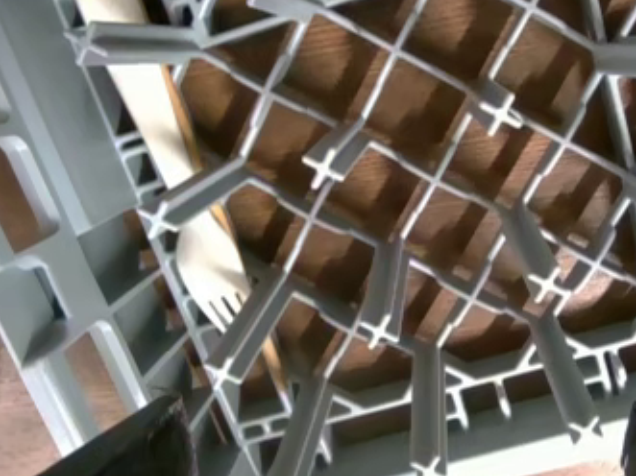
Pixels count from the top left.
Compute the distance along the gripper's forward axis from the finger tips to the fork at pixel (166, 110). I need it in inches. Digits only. 6.4
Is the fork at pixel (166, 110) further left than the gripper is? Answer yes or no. Yes
